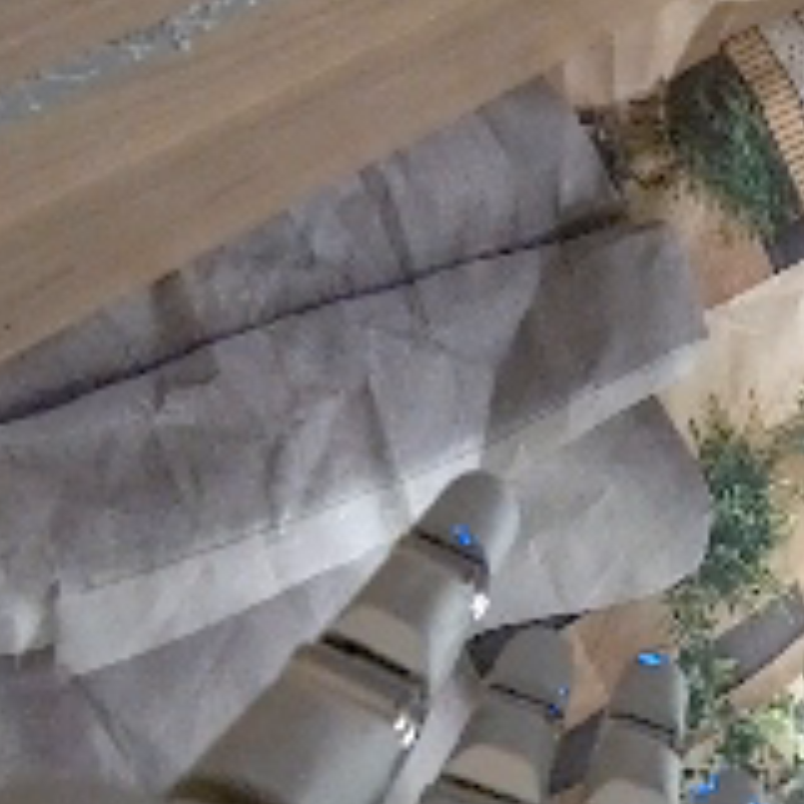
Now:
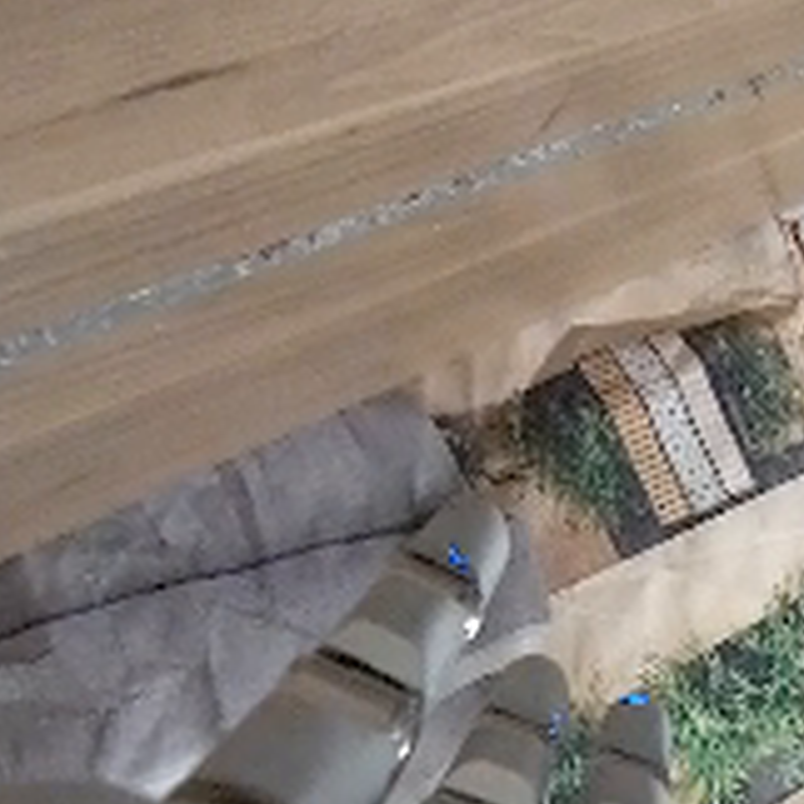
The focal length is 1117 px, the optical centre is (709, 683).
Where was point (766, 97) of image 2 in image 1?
out of view
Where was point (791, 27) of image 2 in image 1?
out of view
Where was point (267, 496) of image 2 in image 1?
[411, 204]
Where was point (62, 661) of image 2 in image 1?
[229, 384]
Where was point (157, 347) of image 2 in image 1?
[342, 12]
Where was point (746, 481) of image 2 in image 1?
out of view
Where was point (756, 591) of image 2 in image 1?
out of view
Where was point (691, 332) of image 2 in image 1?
out of view
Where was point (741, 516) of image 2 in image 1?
out of view
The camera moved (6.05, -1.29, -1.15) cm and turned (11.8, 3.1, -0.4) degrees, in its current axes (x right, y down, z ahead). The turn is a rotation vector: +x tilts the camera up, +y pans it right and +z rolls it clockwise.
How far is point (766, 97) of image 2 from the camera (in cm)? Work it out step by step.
Same point in image 1: out of view, so can't triangulate
Depth by eye ≈ 54.8 cm
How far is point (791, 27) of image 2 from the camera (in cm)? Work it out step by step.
Same point in image 1: out of view, so can't triangulate
Depth by eye ≈ 47.1 cm
